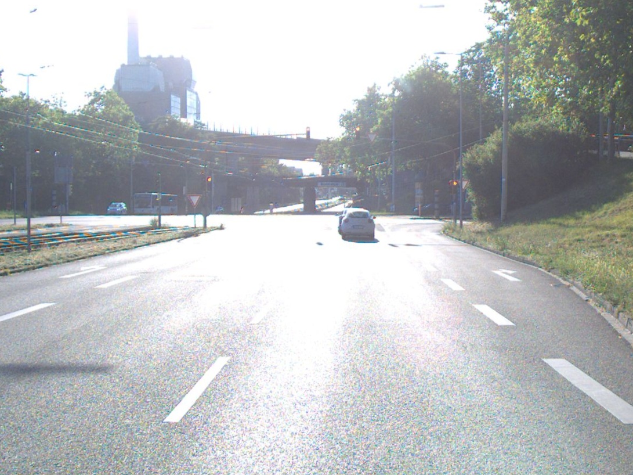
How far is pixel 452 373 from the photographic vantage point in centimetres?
877

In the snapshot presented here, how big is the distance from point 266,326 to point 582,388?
17.4ft

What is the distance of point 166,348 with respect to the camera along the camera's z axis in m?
10.5

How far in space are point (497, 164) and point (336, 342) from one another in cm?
5236

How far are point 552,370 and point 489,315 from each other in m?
4.85

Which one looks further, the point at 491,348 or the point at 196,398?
the point at 491,348

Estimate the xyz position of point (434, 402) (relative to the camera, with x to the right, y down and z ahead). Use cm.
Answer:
(96, 127, 759)

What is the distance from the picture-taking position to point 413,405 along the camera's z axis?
746 cm

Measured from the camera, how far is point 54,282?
67.3 feet

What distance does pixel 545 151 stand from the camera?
59422 mm

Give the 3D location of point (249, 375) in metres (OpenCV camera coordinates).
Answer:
(-0.61, 1.21, 8.76)

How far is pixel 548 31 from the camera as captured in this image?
34.6 metres

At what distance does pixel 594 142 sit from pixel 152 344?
194 ft

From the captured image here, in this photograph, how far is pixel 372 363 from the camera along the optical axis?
31.1 ft

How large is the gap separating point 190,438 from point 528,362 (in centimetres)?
420

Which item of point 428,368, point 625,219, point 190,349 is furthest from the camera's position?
point 625,219

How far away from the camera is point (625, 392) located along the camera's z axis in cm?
786

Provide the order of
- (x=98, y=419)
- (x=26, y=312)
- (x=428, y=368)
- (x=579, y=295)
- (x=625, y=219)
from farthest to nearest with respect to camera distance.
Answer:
(x=625, y=219)
(x=579, y=295)
(x=26, y=312)
(x=428, y=368)
(x=98, y=419)

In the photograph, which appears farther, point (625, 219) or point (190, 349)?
point (625, 219)

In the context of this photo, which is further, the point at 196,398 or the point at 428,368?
the point at 428,368

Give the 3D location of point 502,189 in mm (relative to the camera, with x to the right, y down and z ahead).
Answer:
(11309, -2807, 56138)

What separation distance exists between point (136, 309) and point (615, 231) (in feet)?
83.2

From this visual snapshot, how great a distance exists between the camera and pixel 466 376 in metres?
8.66
